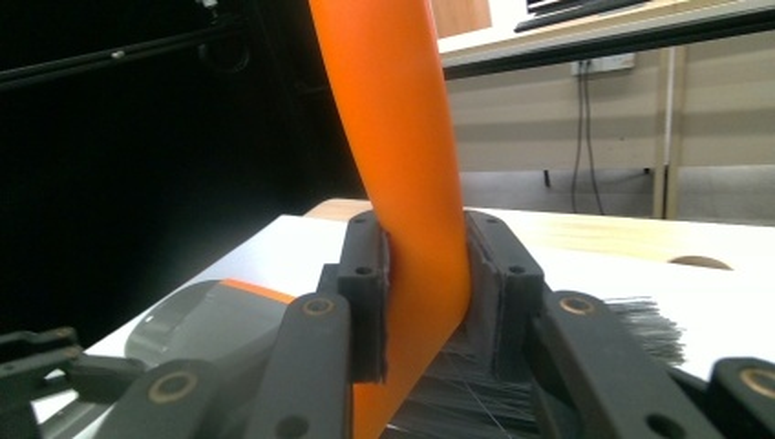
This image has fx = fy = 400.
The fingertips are 6.8 inches off the tabletop.
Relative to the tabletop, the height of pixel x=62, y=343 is 5.0 inches.
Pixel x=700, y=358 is 0.0 inches above the tabletop.
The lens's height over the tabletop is 8.9 inches.
